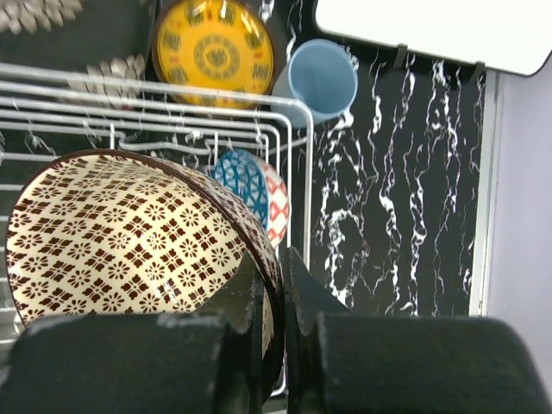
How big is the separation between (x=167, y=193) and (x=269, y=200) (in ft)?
0.50

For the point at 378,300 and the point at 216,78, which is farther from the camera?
the point at 378,300

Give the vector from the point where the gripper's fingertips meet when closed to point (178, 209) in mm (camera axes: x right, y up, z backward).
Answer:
(-44, 20, -5)

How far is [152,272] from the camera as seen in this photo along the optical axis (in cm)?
17.0

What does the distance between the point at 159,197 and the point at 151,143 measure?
26.8 cm

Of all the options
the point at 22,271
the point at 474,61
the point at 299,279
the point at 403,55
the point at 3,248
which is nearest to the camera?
the point at 299,279

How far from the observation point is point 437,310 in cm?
52.9

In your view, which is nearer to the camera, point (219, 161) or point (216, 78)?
point (219, 161)

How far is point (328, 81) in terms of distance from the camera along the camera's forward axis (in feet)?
1.30

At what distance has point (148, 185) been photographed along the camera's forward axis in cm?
14.3

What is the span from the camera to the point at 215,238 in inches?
6.23

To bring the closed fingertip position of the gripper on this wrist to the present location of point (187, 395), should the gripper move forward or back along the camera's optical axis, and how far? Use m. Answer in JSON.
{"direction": "back", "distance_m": 0.115}

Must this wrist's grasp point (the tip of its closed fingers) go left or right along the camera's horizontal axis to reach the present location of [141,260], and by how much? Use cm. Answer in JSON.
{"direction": "left", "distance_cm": 6.7}

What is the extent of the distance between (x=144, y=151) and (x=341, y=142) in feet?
0.84

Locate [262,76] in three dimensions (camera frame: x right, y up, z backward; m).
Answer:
(-0.021, 0.170, -0.425)

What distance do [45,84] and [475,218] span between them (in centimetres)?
62.0

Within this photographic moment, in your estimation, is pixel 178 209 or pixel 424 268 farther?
pixel 424 268

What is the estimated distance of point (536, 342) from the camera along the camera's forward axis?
0.03 m

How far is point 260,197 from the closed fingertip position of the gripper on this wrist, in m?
0.16

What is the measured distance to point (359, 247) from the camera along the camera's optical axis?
48.2 centimetres

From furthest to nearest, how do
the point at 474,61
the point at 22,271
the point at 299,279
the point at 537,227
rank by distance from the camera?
the point at 537,227 > the point at 474,61 > the point at 22,271 > the point at 299,279

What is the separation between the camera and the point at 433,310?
526mm

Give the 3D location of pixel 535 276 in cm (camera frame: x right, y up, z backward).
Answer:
(42.7, -11.0, -55.7)

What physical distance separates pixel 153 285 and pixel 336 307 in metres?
0.12

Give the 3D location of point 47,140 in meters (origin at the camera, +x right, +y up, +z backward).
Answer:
(-0.248, 0.075, -0.357)

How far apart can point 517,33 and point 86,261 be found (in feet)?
2.07

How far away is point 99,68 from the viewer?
36.2cm
